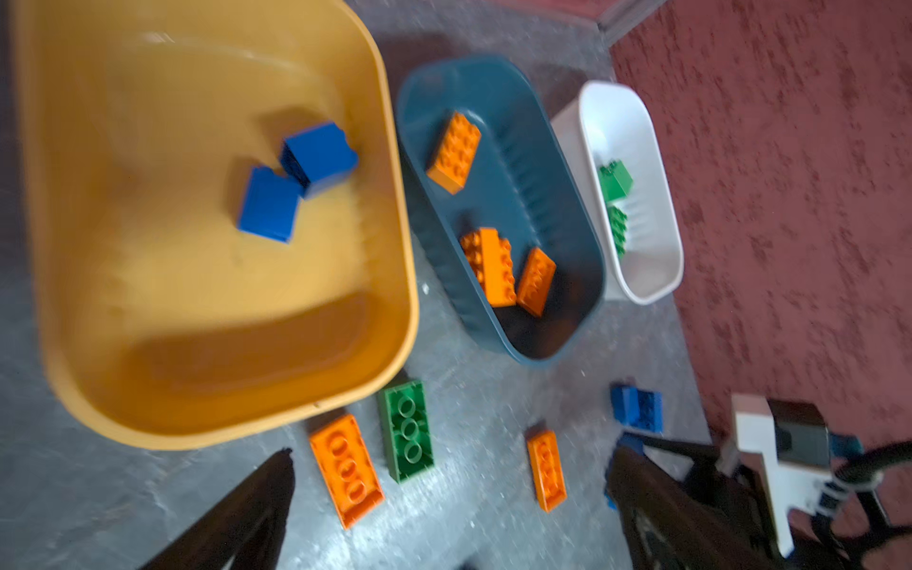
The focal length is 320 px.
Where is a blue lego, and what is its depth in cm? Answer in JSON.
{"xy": [273, 193], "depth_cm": 21.6}
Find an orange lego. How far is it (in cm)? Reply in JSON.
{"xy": [346, 468], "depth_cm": 23.3}
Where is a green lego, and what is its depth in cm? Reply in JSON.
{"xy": [406, 436], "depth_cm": 25.1}
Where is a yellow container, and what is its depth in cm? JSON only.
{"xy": [213, 333], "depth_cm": 20.3}
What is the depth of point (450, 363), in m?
0.298
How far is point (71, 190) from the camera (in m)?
0.147
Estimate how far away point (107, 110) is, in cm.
18.4
